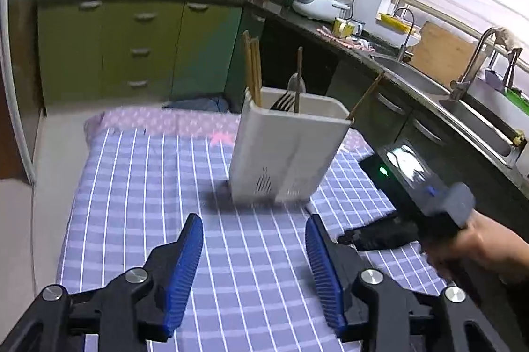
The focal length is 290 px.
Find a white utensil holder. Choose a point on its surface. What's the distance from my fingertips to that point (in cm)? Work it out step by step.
Where the fingertips would meet: pixel (252, 226), depth ≈ 13.1 cm
White utensil holder: pixel (282, 154), depth ≈ 37.7 cm
Forward = object depth - fingertip depth = 37.7 - 13.1 = 24.6 cm
Right of the fingertips ≈ 4.0 cm
Down from the fingertips ≈ -3.1 cm
Distance = √(forward² + right² + down²) = √(24.6² + 4.0² + (-3.1)²) = 25.1 cm
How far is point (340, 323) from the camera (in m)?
0.07
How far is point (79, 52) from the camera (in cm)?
137.7
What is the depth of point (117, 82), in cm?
163.7
